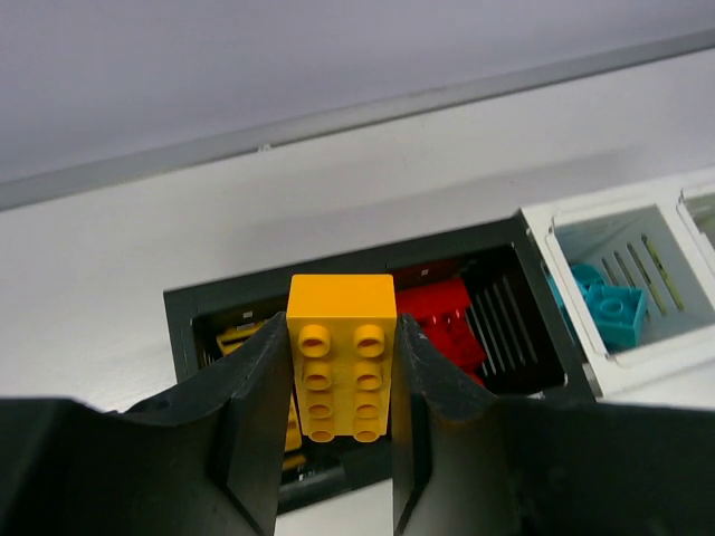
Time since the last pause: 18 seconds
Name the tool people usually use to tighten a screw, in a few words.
A screwdriver

the depth at the yellow-orange lego brick at (x=341, y=369)? Reply in plain English.
The camera is 0.139m from the yellow-orange lego brick at (x=341, y=369).

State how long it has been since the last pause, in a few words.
18 seconds

Estimate the depth separation of the spot at (x=521, y=20) relative to the teal brick at (x=609, y=307). Reply in plain English.
The gap is 0.120m.

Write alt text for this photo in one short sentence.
A dark gripper holds a yellow-orange toy brick above a black bin, with white bins off to the right.

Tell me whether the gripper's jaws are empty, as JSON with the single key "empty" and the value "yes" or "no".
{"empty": "no"}

What is the distance between the teal brick at (x=609, y=307) and the yellow-orange lego brick at (x=341, y=369), measured point to point? Reply in plain English.
Looks like 0.215m.

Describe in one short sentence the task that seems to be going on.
A gripper seems to be sorting toy bricks into bins by colour.

